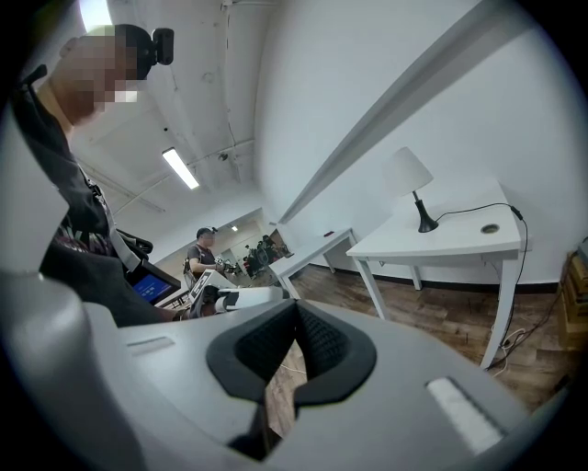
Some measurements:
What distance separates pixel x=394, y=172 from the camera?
about 0.46 metres
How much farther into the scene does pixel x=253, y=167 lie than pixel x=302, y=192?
about 1.48 metres
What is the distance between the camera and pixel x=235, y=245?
about 4.48 metres
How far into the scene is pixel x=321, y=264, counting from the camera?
about 2.90 metres
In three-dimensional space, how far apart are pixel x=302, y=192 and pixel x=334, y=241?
about 0.88 metres
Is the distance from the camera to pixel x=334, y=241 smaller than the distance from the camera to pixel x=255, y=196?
yes
